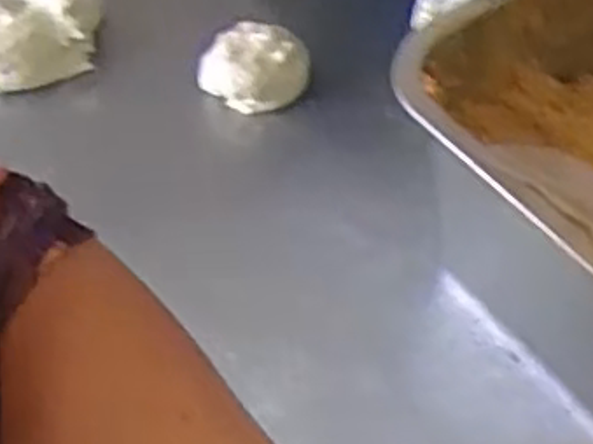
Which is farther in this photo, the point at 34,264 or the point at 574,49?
the point at 574,49

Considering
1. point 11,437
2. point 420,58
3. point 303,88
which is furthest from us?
point 303,88

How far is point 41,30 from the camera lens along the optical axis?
0.75m

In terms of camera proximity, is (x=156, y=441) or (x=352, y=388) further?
(x=352, y=388)

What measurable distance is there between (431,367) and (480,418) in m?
0.04

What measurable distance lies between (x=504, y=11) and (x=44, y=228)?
0.31 m

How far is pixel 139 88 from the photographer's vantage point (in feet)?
2.54

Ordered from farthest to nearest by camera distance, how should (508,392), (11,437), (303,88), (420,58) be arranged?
(303,88) > (508,392) > (420,58) > (11,437)

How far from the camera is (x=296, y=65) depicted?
72.5 centimetres

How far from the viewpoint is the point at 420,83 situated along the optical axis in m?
0.54

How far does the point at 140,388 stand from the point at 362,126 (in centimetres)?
42.7

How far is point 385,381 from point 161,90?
0.28 meters

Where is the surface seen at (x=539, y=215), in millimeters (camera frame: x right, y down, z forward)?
(108, -3, 486)

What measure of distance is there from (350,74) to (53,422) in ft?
1.56

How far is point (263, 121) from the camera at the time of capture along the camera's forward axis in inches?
29.64

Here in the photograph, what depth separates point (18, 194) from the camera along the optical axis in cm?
36.3

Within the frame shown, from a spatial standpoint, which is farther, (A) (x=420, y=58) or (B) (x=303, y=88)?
(B) (x=303, y=88)

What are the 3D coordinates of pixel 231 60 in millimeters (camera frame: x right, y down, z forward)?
(-43, -107, 720)

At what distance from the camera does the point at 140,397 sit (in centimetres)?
35.7

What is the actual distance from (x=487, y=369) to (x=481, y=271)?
161mm

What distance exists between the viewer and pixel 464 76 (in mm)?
593

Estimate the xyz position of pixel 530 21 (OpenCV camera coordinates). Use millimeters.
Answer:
(129, -110, 597)

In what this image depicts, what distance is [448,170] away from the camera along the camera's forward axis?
742 millimetres
